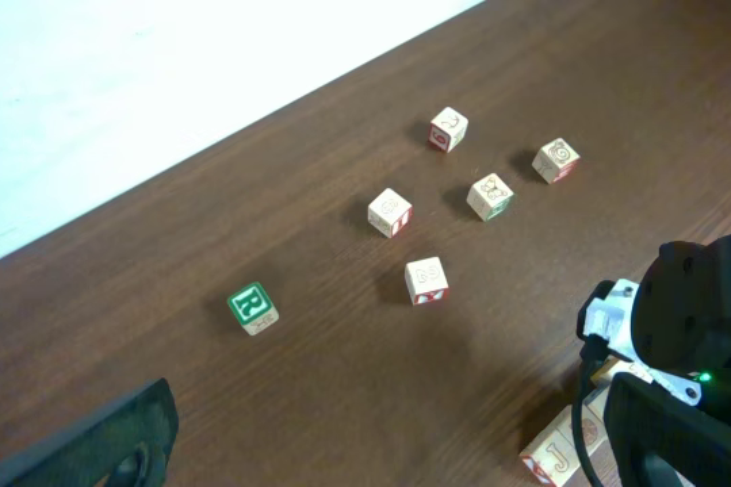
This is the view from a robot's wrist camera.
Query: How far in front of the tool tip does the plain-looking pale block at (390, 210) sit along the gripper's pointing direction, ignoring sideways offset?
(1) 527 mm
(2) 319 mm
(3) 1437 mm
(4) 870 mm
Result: 2
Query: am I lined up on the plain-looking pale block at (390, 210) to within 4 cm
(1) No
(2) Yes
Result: 1
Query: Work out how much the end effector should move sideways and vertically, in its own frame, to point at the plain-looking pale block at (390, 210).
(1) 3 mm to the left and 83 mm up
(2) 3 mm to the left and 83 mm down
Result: 2
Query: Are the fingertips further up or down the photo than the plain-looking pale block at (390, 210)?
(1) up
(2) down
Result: 2
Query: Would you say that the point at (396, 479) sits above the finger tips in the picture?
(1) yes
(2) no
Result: 2
